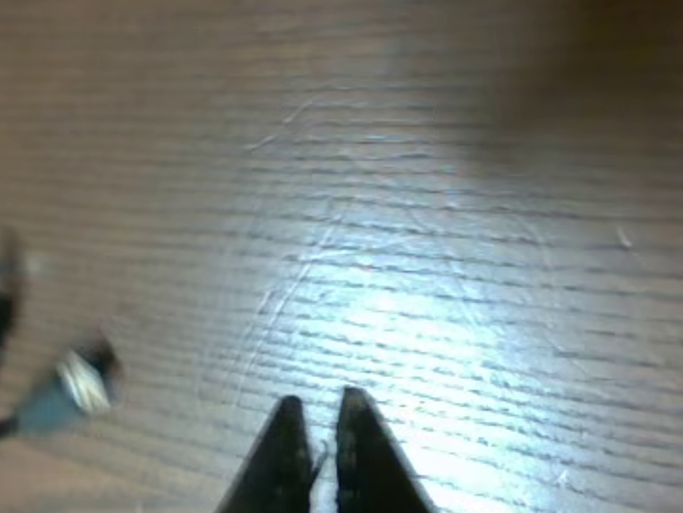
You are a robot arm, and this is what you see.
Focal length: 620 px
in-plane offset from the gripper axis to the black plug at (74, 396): Left by 76 mm / down by 60 mm
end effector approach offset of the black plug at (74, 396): 86 mm
